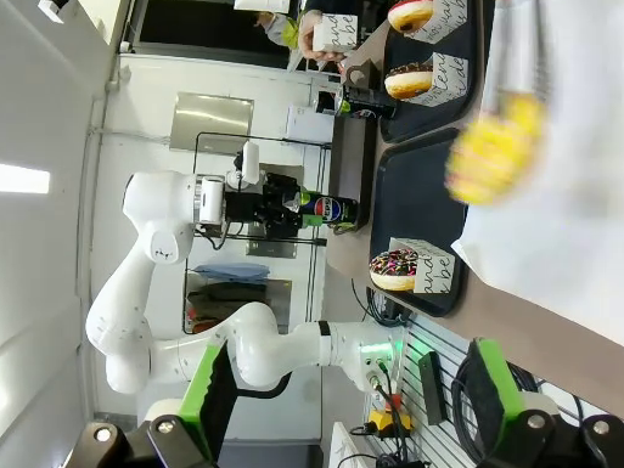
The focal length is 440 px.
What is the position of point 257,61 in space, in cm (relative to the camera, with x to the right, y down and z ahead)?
(-54.0, -165.2, 399.1)

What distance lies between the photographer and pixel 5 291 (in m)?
2.44

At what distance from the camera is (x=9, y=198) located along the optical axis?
7.985 ft

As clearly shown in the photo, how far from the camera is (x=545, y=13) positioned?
14.92 inches

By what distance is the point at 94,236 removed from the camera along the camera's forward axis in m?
3.84

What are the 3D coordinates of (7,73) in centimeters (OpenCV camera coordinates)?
(-194.7, -100.1, 219.4)

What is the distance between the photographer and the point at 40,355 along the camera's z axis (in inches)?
111.87

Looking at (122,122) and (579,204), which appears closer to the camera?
(579,204)

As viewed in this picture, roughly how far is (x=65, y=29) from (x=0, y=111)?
0.96 m

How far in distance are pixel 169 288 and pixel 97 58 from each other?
222.7 centimetres

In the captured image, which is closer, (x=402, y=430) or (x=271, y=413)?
(x=402, y=430)

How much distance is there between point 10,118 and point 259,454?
3.62 meters

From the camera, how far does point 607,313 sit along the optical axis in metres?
0.29

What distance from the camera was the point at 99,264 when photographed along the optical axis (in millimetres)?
3868

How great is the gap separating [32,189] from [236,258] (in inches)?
77.95

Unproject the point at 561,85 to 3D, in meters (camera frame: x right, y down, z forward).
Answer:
(0.241, -0.145, 0.364)

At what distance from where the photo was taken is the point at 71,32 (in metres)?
2.86

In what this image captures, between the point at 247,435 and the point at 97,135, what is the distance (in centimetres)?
318.6

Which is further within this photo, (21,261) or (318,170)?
(318,170)

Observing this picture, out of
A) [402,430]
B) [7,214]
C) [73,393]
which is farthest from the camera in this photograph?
[73,393]

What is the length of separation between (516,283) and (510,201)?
0.09 meters

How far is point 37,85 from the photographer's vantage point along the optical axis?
2.58 meters

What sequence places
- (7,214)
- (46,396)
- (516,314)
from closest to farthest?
(516,314) → (7,214) → (46,396)
